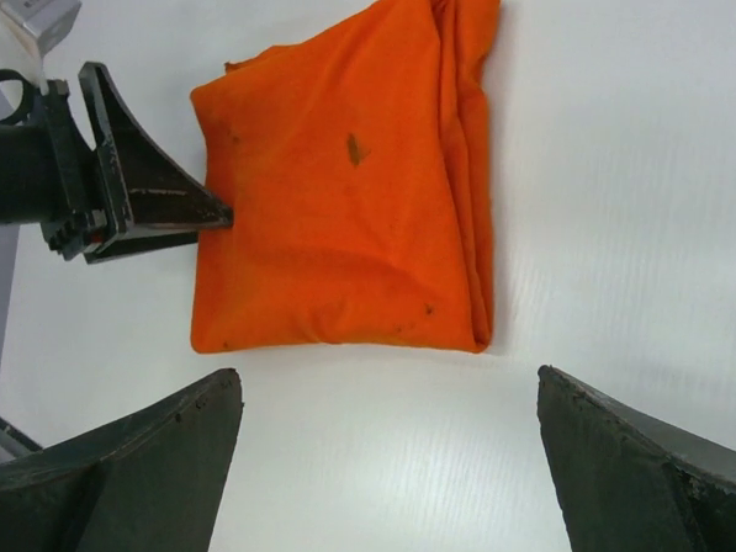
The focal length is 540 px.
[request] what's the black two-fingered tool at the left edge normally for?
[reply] gripping and picking things up
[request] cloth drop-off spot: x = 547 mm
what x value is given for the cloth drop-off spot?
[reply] 547 mm
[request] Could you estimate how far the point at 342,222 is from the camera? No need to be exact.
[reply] The picture puts the point at 342,222 at a depth of 314 millimetres.
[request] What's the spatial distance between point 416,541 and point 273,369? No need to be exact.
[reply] As the crow flies, point 416,541 to point 273,369 is 147 millimetres.
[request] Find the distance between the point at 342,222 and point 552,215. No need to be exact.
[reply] Taking depth into account, the point at 342,222 and point 552,215 are 119 millimetres apart.
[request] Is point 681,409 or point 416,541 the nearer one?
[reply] Of point 681,409 and point 416,541, the camera is closer to point 681,409.
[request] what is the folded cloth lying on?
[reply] a white surface
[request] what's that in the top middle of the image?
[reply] It's a folded piece of orange fabric with a few dark stains.
